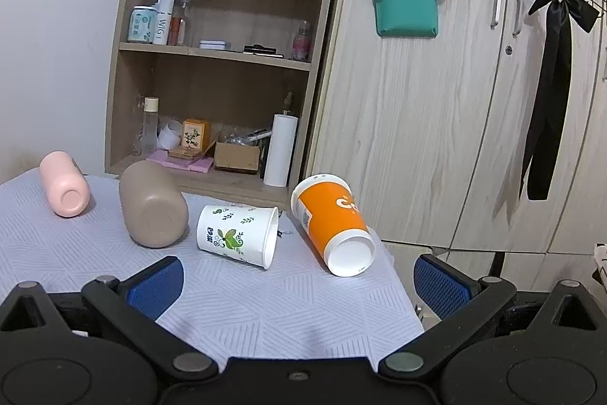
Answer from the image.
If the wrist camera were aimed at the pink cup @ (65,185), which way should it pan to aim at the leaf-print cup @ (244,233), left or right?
right
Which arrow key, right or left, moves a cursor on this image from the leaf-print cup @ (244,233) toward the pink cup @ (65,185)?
left
